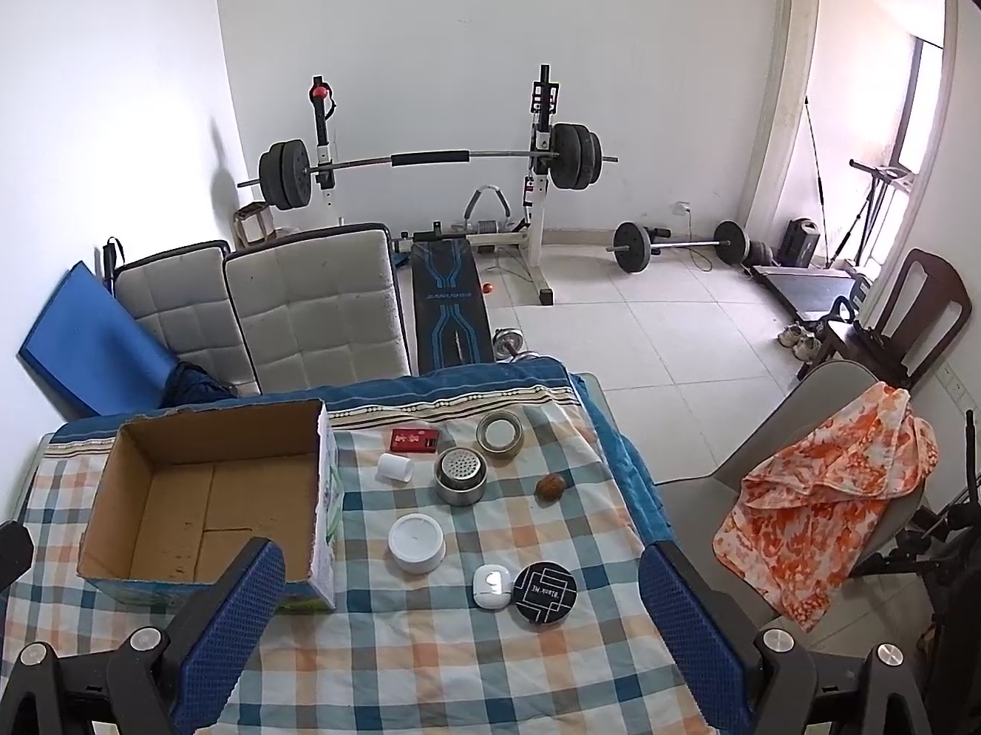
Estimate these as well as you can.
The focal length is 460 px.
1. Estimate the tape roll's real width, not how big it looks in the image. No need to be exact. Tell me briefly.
The tape roll is roughly 3 inches across.
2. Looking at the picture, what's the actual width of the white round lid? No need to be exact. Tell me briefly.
The white round lid measures 3 inches across.
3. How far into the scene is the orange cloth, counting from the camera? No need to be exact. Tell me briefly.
The depth at the orange cloth is 24 inches.
